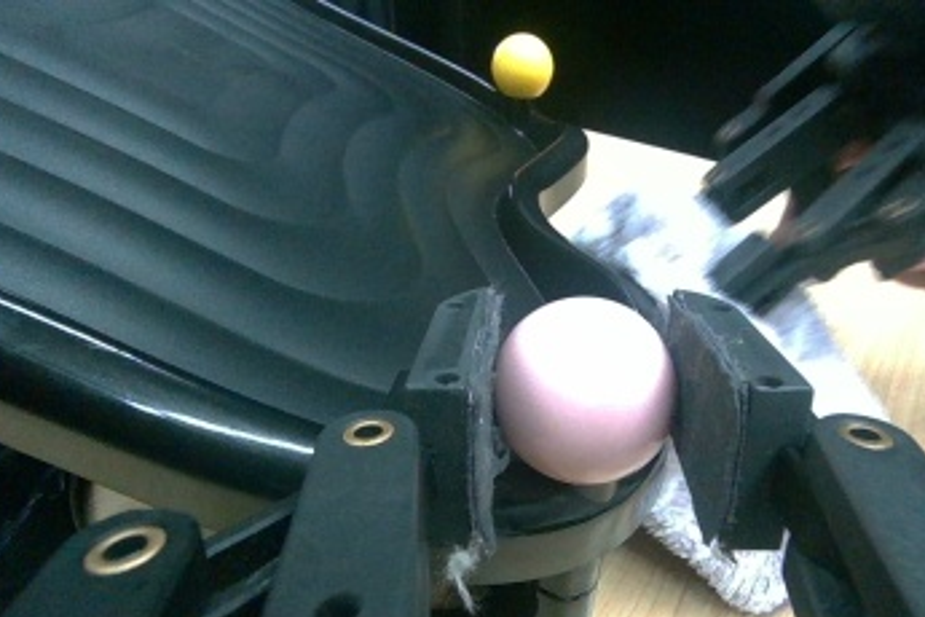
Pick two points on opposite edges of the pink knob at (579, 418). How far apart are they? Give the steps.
Actual size ~ 3.1 cm
Edge pixels: (570, 484), (597, 298)
Apparent size = sqrt((597 - 570)**2 + (484 - 298)**2) = 188 px
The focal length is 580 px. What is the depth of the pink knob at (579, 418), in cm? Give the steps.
Depth = focal length * actual size / apparent size = 580 * 3.1 / 188 = 9.6 cm
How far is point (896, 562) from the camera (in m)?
0.050
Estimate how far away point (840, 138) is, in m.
0.192
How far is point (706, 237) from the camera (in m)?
0.177
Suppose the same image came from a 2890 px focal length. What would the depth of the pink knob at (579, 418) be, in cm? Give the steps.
Depth = focal length * actual size / apparent size = 2890 * 3.1 / 188 = 47.7 cm
